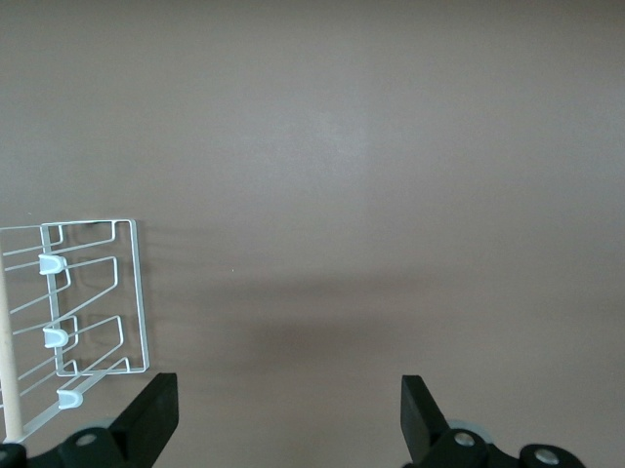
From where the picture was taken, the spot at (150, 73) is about 518mm away.
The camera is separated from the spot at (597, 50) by 511mm.
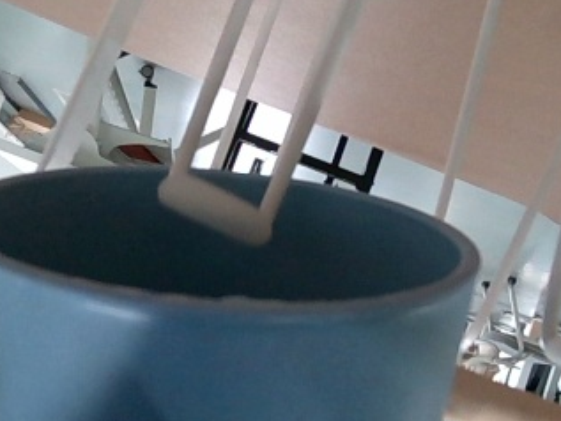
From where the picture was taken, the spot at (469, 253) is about 98mm away.
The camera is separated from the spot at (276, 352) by 71mm.
